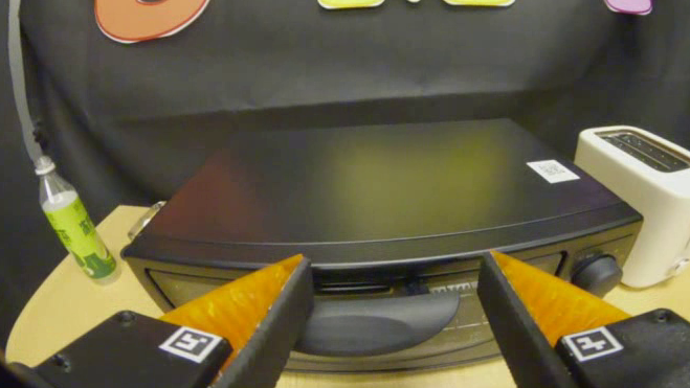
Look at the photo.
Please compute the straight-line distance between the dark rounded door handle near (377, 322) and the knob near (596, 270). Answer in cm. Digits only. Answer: 13
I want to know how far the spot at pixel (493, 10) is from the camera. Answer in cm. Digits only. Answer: 46
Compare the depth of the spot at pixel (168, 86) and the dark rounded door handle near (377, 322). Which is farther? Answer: spot at pixel (168, 86)
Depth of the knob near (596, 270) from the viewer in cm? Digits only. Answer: 16
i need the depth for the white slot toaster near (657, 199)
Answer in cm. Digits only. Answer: 23
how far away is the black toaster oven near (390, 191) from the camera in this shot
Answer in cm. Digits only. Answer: 22
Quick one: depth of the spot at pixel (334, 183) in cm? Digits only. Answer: 24
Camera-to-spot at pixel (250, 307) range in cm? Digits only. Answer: 11
